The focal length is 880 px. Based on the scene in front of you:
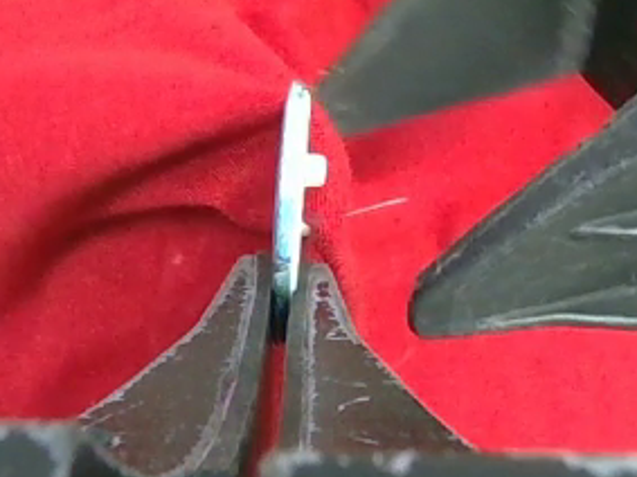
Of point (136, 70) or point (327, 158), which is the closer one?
point (327, 158)

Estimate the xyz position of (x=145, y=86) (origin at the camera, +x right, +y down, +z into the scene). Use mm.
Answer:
(-33, -29, 166)

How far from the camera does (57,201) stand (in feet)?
0.573

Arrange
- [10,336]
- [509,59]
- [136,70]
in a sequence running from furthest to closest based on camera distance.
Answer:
[509,59]
[10,336]
[136,70]

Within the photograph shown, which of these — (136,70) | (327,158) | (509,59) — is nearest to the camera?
(327,158)

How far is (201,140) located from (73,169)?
27 mm

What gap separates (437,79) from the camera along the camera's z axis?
22.3cm

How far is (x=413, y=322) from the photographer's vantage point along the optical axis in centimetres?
16.8

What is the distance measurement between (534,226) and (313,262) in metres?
0.040

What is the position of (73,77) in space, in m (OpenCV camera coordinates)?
(-0.048, -0.032, 0.173)

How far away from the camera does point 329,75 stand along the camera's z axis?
0.695ft

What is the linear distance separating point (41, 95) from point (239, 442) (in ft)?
0.383

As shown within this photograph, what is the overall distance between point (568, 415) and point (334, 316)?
0.902 ft

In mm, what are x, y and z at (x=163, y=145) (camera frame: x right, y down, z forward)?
(-29, -18, 164)

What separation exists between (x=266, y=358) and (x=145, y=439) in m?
0.028

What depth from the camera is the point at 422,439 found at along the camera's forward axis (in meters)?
0.078

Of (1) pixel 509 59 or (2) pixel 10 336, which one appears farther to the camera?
(1) pixel 509 59

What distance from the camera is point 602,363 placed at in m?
0.380

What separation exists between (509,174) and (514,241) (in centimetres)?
22.4

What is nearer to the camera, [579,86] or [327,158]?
[327,158]

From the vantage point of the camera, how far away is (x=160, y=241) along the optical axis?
0.590 feet

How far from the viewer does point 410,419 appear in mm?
84

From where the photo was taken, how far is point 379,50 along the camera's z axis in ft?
0.691
